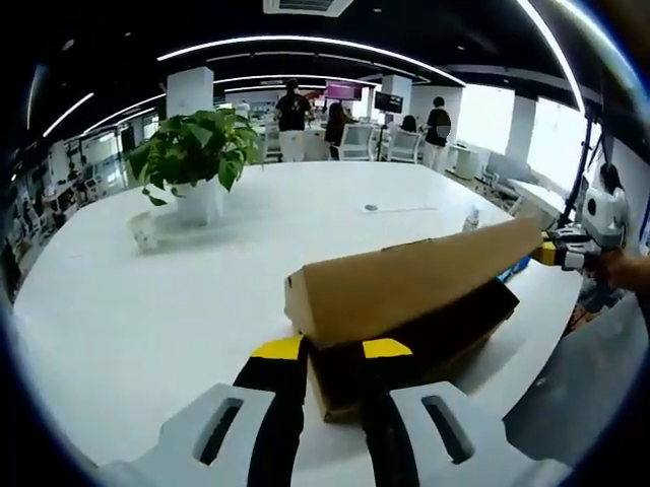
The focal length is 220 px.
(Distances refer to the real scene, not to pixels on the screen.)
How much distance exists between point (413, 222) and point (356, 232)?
184mm

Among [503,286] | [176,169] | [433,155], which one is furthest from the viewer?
[433,155]

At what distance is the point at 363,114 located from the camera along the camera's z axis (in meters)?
5.322

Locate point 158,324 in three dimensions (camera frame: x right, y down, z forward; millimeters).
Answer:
(-282, 134, 244)

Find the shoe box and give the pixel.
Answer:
(427, 336)

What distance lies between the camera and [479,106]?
3.683 meters

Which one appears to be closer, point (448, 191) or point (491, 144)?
point (448, 191)

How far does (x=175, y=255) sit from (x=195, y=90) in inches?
213.53

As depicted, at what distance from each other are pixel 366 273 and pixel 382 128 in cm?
406.2

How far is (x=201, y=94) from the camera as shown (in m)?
3.460

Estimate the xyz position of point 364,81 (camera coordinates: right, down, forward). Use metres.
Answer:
(1.045, -5.307, 5.633)

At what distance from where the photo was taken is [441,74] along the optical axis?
3.800 meters

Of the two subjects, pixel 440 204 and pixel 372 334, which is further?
pixel 440 204

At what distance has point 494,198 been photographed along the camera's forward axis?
3.154 metres

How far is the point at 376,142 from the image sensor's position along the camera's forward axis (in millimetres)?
3802

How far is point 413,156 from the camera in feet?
10.440

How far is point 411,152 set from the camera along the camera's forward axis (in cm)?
315.4

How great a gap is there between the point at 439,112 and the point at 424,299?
3778 millimetres
